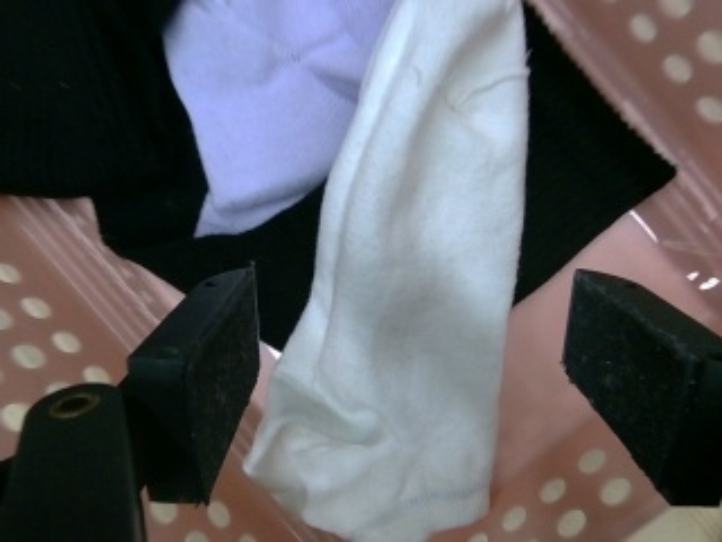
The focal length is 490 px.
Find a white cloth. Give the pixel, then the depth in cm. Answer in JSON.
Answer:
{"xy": [423, 281], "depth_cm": 13.9}

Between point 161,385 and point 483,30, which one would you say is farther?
point 483,30

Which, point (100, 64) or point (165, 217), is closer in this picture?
point (100, 64)

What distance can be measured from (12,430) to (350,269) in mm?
95

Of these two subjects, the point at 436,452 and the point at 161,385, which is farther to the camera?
the point at 436,452

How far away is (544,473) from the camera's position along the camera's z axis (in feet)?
0.52

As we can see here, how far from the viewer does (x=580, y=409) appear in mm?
165

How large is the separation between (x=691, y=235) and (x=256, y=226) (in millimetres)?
138

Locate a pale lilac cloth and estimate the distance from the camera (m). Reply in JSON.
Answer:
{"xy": [265, 77], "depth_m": 0.151}

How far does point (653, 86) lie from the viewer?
145 mm

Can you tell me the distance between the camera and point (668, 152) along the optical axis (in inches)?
5.96

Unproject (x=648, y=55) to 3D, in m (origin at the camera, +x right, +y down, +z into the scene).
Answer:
(0.082, -0.062, 0.138)

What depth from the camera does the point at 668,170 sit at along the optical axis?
0.15 metres

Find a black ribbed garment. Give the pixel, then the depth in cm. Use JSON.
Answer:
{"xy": [14, 102], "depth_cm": 15.3}

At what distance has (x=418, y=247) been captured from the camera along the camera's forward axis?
0.14m

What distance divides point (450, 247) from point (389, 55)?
5.3 cm

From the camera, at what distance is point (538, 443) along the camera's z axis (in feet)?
0.55

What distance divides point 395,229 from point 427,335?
3.3 cm

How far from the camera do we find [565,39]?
0.15 metres

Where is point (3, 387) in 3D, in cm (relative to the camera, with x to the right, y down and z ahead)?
(-9.5, 3.1, 13.1)
